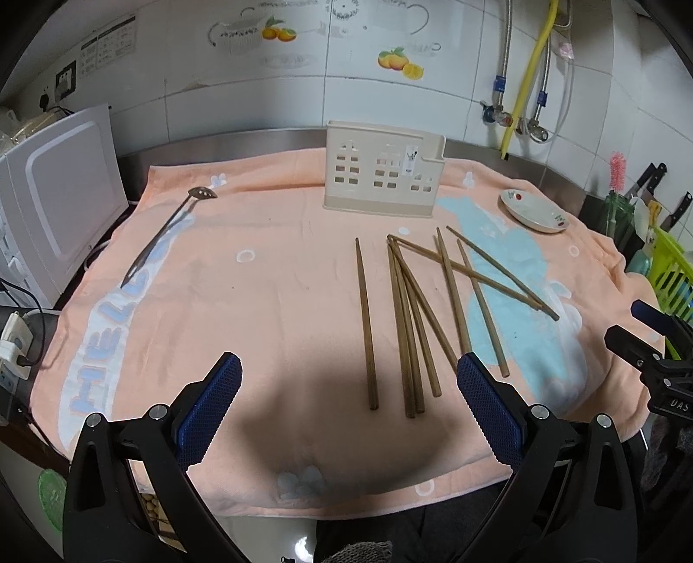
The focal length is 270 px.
The point at (545, 320) has a depth from the camera of 281 millimetres.
From the viewpoint of this photo, the point at (399, 286) is 301 millimetres away.
Relative to the camera, the point at (447, 481) sits at a depth of 149 millimetres.
From the lens, the point at (540, 349) is about 246 millimetres away.
The point at (570, 357) has a depth from the camera of 235 millimetres.
